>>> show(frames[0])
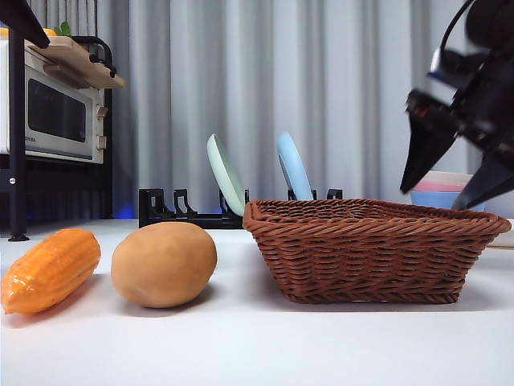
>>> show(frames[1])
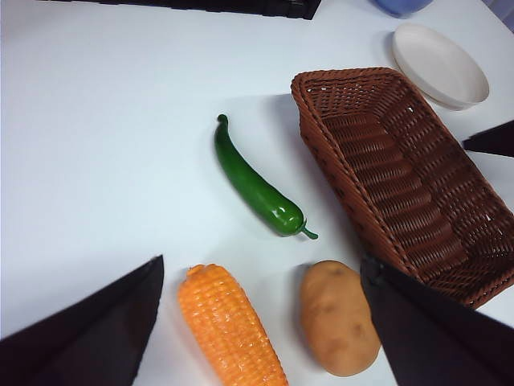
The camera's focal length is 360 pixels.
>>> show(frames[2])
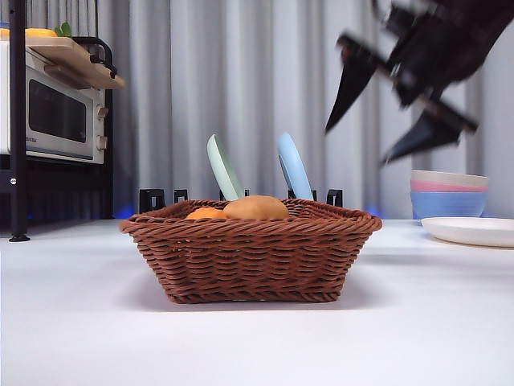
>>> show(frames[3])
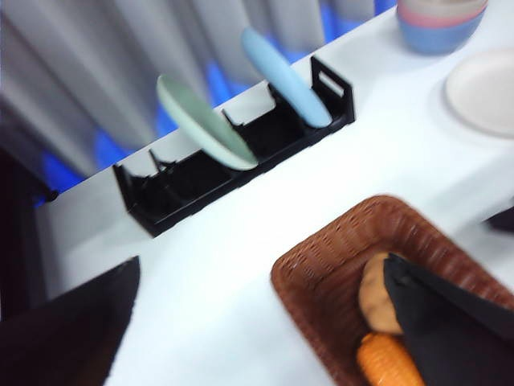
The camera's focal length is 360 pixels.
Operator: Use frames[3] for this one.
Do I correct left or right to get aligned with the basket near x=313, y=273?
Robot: right
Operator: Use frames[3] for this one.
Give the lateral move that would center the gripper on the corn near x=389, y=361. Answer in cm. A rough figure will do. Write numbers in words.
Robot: right twelve centimetres
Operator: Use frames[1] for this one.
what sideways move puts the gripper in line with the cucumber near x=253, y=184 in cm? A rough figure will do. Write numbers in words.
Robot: left one centimetre
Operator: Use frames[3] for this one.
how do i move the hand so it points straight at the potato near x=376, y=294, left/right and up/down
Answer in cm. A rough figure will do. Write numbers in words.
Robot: right twelve centimetres and down seventeen centimetres
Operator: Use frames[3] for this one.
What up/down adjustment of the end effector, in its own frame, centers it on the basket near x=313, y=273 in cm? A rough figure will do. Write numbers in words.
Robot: down nineteen centimetres
